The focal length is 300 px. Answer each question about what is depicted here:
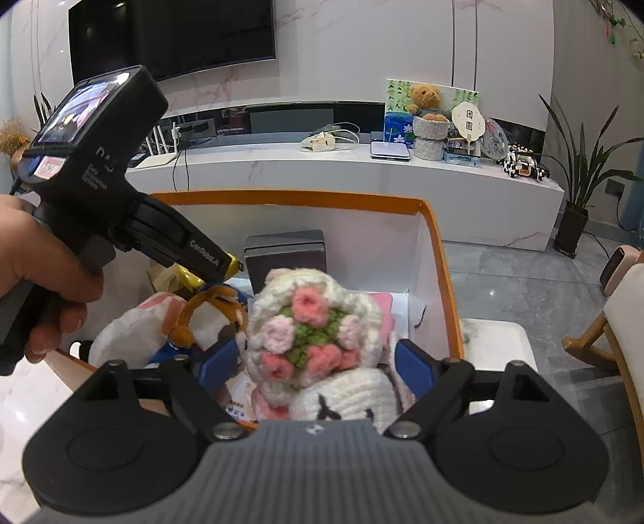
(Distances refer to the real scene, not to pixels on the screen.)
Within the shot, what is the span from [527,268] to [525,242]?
149mm

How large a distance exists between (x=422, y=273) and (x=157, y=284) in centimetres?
25.6

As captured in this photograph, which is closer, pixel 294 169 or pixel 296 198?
pixel 296 198

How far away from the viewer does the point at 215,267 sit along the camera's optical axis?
0.614 ft

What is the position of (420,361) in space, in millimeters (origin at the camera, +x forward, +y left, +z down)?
(107, -39, 34)

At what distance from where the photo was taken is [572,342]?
1.811 ft

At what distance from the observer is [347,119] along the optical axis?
1228 mm

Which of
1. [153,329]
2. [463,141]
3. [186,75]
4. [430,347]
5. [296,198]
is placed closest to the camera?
[430,347]

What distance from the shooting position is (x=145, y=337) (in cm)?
20.3

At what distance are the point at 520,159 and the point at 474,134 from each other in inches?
8.41

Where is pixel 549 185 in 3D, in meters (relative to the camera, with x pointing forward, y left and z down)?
(0.914, -0.933, -0.346)

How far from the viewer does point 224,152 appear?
1216mm

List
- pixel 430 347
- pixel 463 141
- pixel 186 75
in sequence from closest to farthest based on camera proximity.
pixel 430 347, pixel 463 141, pixel 186 75

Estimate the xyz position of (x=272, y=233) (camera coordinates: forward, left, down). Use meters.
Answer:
(0.303, 0.045, -0.039)

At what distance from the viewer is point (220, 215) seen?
0.299 m

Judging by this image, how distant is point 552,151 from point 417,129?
73.3 centimetres

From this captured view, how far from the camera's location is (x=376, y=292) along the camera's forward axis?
0.968ft

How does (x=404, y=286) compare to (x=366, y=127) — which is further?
(x=366, y=127)

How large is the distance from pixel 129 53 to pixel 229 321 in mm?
1512

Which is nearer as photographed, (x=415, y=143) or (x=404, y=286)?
(x=404, y=286)

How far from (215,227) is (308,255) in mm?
112

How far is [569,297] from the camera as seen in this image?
0.840 m

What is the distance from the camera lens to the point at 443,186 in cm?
101.1
